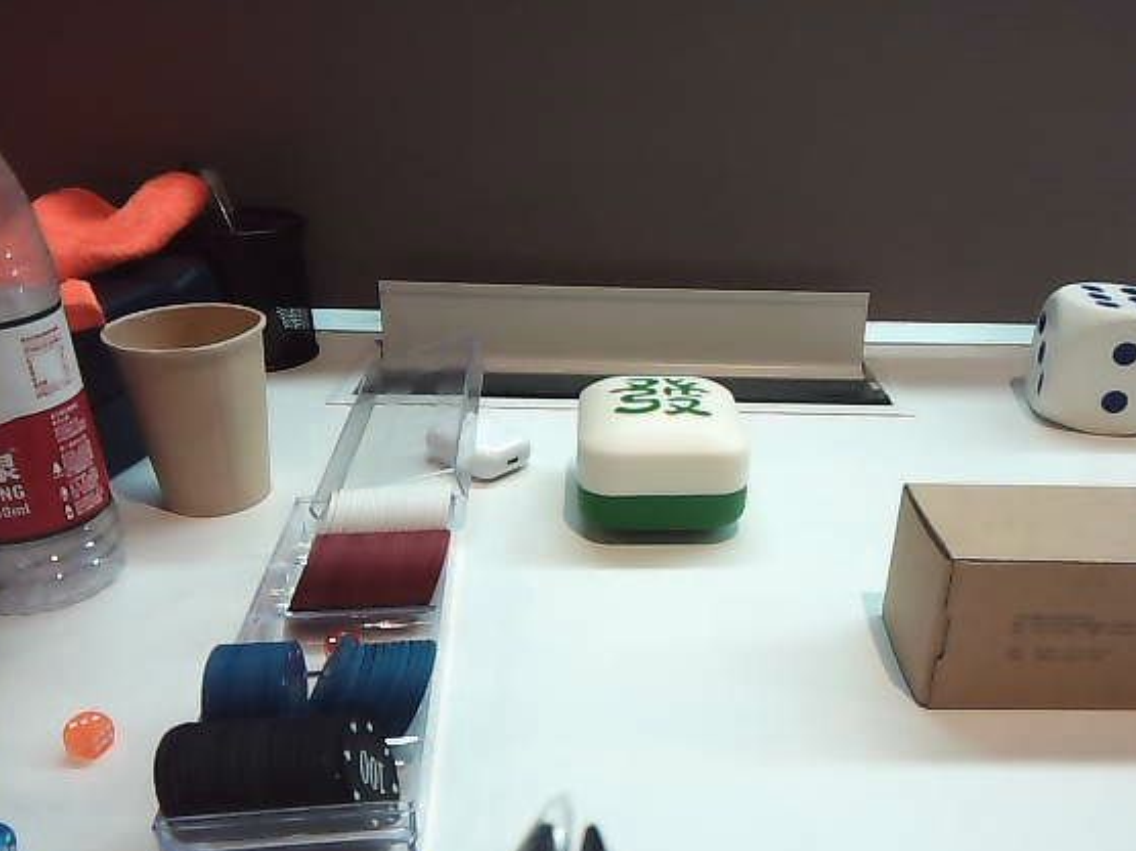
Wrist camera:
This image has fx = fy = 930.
Is the bottle nearer the camera than the paper cup, or is it the reverse?
Answer:
bottle
Which one is more in the foreground, the box or the white-and-green case?
Answer:
box
Can u tell how long the paper cup is
Give it in metres. Digits only.
Answer:
0.109
